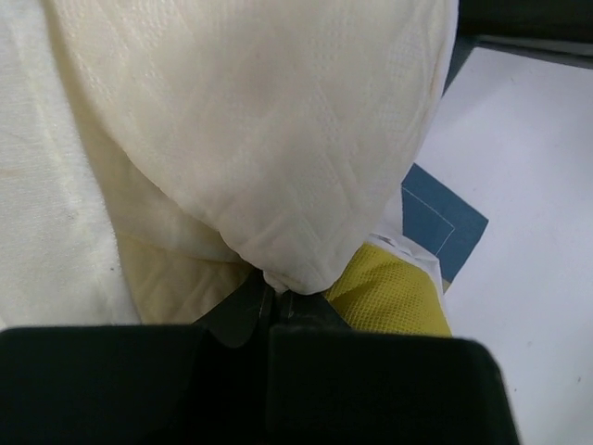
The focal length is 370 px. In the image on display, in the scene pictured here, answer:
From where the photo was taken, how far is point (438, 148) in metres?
0.24

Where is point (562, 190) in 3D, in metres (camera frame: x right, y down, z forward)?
(0.195, -0.026, 0.263)

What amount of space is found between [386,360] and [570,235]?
1.009ft

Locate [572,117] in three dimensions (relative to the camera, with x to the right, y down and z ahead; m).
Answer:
(0.199, -0.078, 0.259)

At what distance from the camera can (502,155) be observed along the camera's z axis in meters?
0.25

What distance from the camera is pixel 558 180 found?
0.857 feet

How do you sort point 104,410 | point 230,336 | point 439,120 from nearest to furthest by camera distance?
point 104,410 < point 230,336 < point 439,120

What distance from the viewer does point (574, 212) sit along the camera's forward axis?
0.27 m

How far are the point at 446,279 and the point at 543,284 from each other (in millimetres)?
85

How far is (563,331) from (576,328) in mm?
13

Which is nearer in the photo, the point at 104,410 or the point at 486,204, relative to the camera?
the point at 104,410

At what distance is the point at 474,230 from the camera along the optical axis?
0.25 meters

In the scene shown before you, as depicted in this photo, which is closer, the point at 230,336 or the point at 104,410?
the point at 104,410

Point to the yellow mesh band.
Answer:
(394, 289)

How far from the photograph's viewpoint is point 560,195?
263 mm

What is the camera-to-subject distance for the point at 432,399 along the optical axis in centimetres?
3.0

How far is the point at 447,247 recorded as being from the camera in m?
0.24
